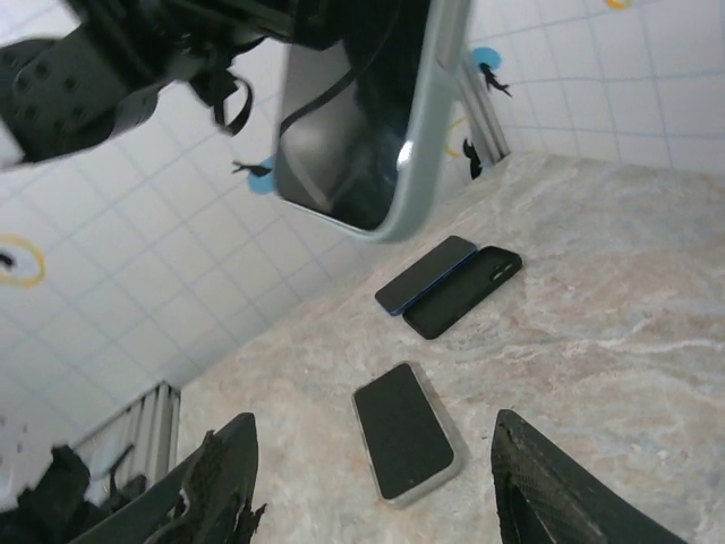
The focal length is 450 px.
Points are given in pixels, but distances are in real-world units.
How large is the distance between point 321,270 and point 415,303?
0.932 feet

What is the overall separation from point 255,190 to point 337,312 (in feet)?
0.802

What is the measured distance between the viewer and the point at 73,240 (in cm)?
65.5

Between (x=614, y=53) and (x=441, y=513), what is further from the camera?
(x=614, y=53)

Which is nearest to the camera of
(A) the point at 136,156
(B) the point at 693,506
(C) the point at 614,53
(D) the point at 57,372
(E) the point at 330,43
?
(E) the point at 330,43

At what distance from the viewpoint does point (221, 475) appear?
7.3cm

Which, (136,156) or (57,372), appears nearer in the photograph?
(136,156)

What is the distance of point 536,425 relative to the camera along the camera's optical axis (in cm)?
35.4

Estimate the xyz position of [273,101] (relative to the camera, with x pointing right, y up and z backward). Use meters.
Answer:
(-0.146, 0.267, -0.690)

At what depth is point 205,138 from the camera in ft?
2.211

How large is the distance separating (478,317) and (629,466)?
216 mm

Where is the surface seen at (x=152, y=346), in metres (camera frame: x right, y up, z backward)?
(-0.362, -0.124, -0.745)

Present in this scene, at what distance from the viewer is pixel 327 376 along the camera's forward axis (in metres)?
0.546

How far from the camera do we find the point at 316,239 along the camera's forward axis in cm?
78.5

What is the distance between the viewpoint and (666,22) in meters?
0.441

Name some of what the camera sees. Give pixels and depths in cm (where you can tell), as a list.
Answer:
- clear cover [408,431]
- phone [357,113]: 11.6 cm

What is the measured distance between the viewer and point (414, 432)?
0.397 m

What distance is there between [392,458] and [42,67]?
364 mm
